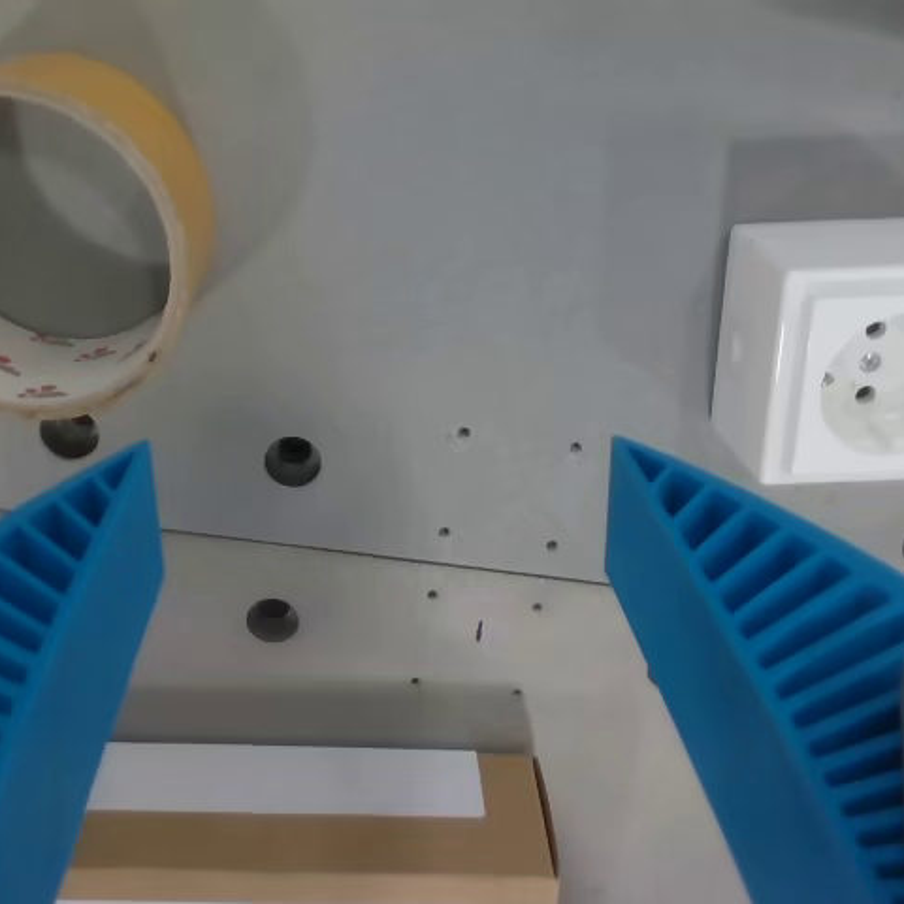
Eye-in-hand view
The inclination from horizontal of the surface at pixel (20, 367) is 89°.
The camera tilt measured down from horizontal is 64°.
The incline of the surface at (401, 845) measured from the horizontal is 89°.
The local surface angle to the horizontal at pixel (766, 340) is 86°.
